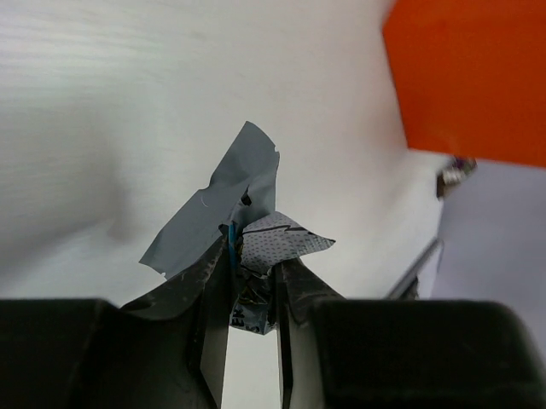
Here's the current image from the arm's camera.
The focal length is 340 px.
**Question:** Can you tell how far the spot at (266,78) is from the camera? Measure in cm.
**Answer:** 22.0 centimetres.

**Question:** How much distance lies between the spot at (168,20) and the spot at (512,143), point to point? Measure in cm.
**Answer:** Estimated: 38.8 centimetres.

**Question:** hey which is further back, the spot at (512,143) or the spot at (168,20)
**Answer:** The spot at (512,143) is deeper.

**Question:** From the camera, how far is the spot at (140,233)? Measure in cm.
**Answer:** Close to 17.7 centimetres.

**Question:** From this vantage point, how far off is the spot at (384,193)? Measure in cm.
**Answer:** It's 44.5 centimetres away.

